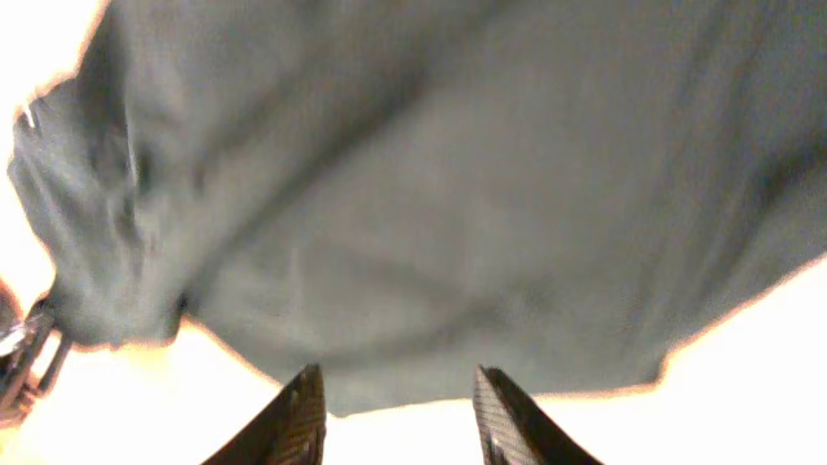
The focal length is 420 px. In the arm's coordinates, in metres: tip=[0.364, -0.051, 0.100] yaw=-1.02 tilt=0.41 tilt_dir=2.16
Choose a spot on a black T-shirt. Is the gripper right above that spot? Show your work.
Black T-shirt: pixel (429, 187)
Going straight down, the gripper lands at: (511, 211)
Offset right in the picture ≈ -0.039 m
Offset up in the picture ≈ 0.005 m
Picture right, in the arm's axes = (cos(yaw), sin(yaw)) = (cos(-1.02), sin(-1.02)) = (0.523, -0.852)
Picture up, in the arm's axes = (-sin(yaw), cos(yaw)) = (0.852, 0.523)
Move = offset right × picture right + offset up × picture up = -0.039 × (0.523, -0.852) + 0.005 × (0.852, 0.523) = (-0.016, 0.036) m
Goal = tip + move = (0.364, -0.051) + (-0.016, 0.036) = (0.348, -0.015) m
Length of the move = √((-0.016)² + 0.036²) = 0.039 m
Lined up (within 0.02 m)? 0.039 ≥ 0.02, so no
